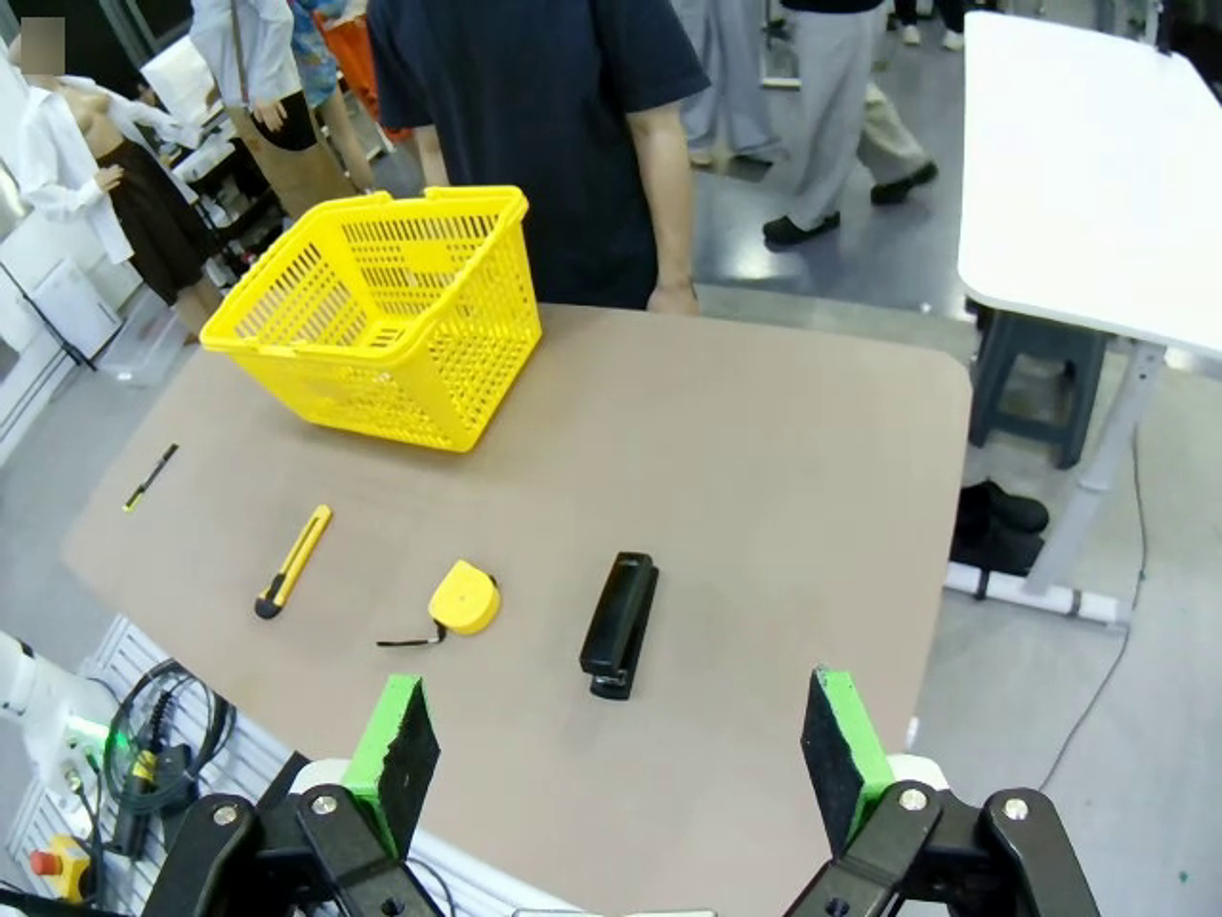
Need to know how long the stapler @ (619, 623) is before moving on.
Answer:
0.121 metres
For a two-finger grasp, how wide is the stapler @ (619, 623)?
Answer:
0.042 metres
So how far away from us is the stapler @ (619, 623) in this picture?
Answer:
0.528 metres
